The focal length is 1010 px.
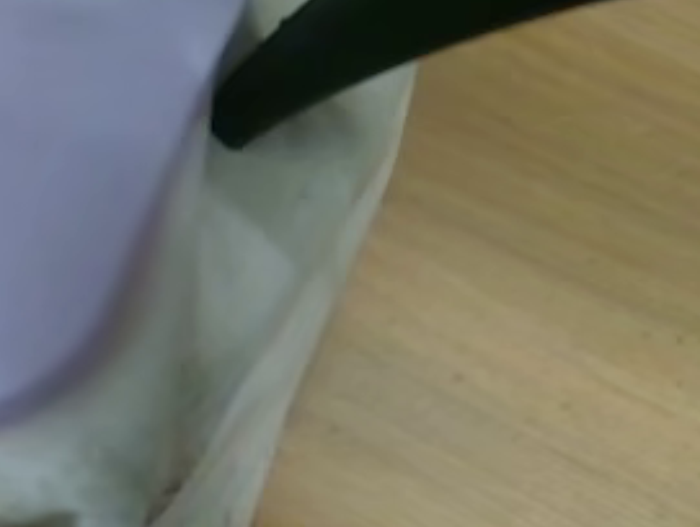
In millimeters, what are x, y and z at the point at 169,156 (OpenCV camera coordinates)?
(-19, -11, 108)

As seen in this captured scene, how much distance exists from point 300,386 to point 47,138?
90mm

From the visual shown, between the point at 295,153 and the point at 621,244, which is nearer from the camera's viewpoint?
the point at 295,153

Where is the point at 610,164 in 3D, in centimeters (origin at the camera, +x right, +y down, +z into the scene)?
(5.5, -2.1, 23.2)

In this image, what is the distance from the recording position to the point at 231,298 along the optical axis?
13.4 centimetres

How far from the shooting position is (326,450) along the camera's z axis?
0.585 ft

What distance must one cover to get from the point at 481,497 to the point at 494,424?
0.015m

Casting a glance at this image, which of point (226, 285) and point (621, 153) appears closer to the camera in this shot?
point (226, 285)

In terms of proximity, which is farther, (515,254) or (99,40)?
(515,254)

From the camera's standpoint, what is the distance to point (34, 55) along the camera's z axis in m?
0.112

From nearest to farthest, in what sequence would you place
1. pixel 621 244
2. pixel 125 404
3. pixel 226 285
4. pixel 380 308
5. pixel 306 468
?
1. pixel 125 404
2. pixel 226 285
3. pixel 306 468
4. pixel 380 308
5. pixel 621 244

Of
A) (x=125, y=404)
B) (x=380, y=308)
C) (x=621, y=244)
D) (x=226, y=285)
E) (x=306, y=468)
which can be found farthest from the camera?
(x=621, y=244)

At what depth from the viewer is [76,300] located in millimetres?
93

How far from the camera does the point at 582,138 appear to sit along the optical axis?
23.4 cm

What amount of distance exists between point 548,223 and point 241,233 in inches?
3.86

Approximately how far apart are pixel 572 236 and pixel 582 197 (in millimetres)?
11

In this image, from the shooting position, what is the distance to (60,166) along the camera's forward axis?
0.103 meters

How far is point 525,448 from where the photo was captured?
0.617 ft

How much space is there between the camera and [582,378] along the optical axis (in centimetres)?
19.9

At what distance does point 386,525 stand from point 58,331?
0.097 m

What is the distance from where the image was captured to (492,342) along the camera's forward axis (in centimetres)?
19.9

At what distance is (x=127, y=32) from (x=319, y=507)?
9.0 cm

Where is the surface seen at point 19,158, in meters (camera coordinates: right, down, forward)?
(-0.034, -0.011, 0.103)
